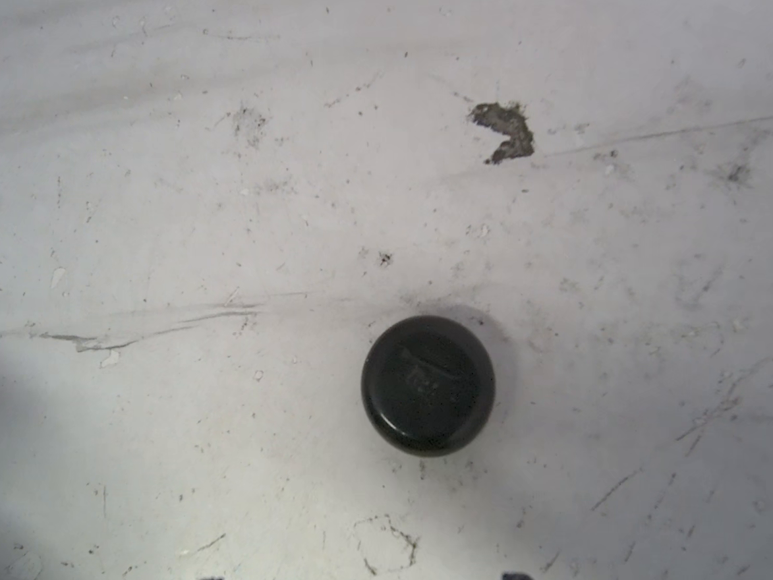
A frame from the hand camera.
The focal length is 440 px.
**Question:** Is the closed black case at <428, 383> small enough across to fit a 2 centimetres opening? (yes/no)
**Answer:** no

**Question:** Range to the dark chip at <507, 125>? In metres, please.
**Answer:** approximately 0.192 metres

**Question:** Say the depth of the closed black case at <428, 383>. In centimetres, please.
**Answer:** approximately 15.9 centimetres

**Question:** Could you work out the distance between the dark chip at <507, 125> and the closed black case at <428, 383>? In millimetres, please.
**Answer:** approximately 114 millimetres

